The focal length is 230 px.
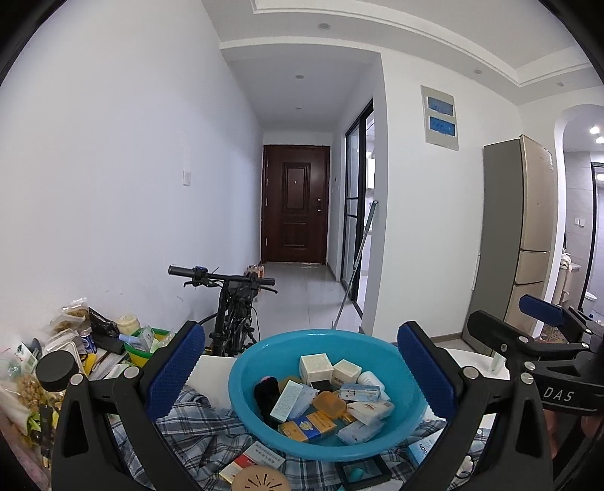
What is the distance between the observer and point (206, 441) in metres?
0.259

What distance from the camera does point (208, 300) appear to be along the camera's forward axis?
1.652 m

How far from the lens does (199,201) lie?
141.4 cm

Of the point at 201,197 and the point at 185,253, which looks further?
the point at 201,197

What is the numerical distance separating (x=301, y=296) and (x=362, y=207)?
4.298 feet

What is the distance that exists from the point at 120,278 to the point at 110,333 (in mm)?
308

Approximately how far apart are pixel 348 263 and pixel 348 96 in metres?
2.166

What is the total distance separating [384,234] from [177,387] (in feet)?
5.319

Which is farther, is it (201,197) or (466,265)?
(466,265)

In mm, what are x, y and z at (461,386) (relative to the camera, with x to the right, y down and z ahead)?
(57, 46, 57)

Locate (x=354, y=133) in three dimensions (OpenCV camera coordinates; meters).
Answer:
(0.675, -1.546, 2.619)

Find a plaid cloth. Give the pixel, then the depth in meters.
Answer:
[204, 426], 0.277 meters

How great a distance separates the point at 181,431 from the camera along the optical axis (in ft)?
0.816

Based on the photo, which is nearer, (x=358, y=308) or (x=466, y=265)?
(x=466, y=265)

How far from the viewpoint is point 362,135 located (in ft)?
7.560

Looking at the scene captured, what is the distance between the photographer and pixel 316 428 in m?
0.306

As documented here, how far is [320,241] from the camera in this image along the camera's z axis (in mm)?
4292

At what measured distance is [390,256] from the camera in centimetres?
156.8
